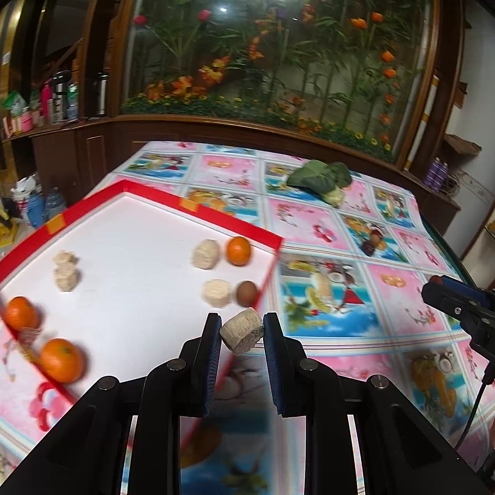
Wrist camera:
### I'm trying to figure out if the red-rimmed white tray or the brown egg-shaped fruit is closer to the camera. Which?
The brown egg-shaped fruit.

### Quick one: is the brown egg-shaped fruit under 5.2 cm wide? True or false?
True.

